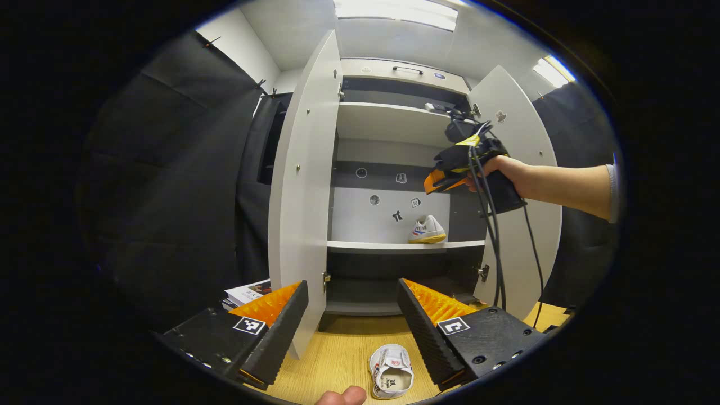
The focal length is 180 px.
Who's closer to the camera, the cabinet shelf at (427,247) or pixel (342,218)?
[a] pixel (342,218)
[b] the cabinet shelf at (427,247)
[b] the cabinet shelf at (427,247)
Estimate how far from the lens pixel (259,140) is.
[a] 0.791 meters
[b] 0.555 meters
[a] 0.791 meters
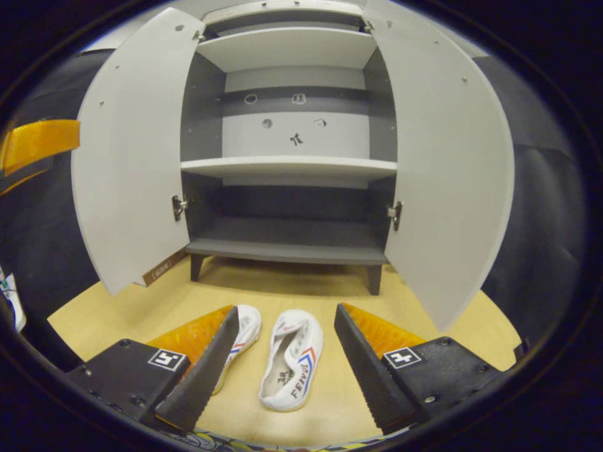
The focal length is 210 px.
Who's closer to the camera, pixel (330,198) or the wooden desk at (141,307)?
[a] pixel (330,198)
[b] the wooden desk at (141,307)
[b] the wooden desk at (141,307)
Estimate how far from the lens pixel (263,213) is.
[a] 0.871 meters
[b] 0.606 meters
[b] 0.606 meters
